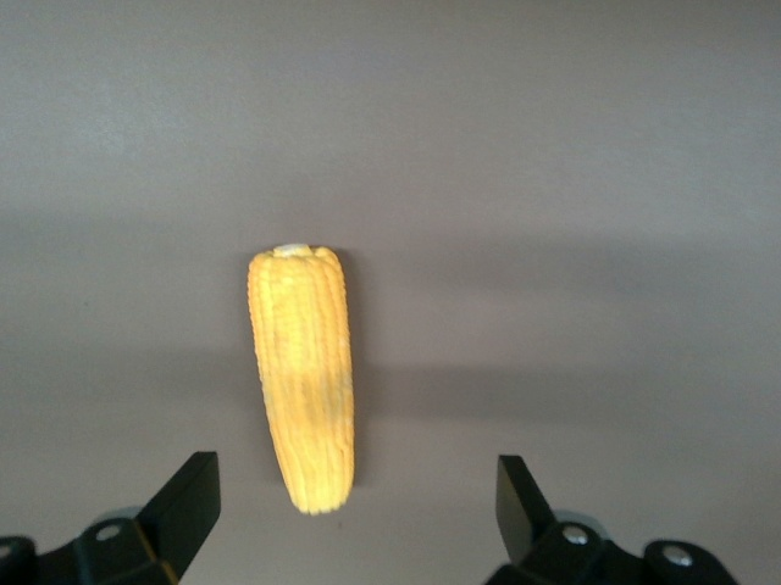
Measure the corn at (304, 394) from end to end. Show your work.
Actual span ≈ 15.5 cm
Opposite edges: (292, 245), (315, 514)
Apparent span = √((315 − 292)² + (514 − 245)²) = 270 px
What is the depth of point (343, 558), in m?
0.32
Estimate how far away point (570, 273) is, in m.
0.28
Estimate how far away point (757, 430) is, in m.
0.30
